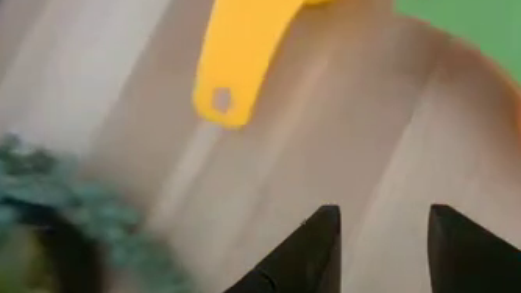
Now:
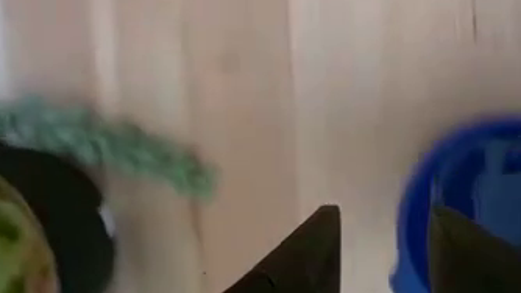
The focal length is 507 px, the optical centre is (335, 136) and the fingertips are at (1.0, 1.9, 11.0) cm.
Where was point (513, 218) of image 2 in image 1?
out of view
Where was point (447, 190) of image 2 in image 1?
out of view
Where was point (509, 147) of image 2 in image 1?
out of view
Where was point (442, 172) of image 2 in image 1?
out of view
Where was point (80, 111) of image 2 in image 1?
[135, 212]
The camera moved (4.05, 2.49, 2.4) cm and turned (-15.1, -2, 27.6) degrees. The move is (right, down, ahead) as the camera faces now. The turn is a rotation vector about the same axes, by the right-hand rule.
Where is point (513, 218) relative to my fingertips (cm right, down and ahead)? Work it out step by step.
In image 1: out of view, so can't triangulate
Depth ≈ 17.7 cm
Right of the camera = (x - centre x) × depth / focal length = (513 - 335) × 17.7 / 507 = 6.2 cm
Down from the camera = (y - centre y) × depth / focal length = (218 - 136) × 17.7 / 507 = 2.9 cm
From the fingertips = (right, down, depth) - fingertips = (6.2, 2.9, 17.7) - (1.0, 1.9, 11.0) = (5.2, 1.0, 6.7) cm
Would closing now pinch that exact spot? no
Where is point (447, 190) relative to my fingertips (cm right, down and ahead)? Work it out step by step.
In image 1: out of view, so can't triangulate
Depth ≈ 17.0 cm
Right of the camera = (x - centre x) × depth / focal length = (447 - 335) × 17.0 / 507 = 3.8 cm
Down from the camera = (y - centre y) × depth / focal length = (190 - 136) × 17.0 / 507 = 1.8 cm
From the fingertips = (right, down, depth) - fingertips = (3.8, 1.8, 17.0) - (1.0, 1.9, 11.0) = (2.8, -0.1, 6.0) cm
Would closing now pinch that exact spot? no
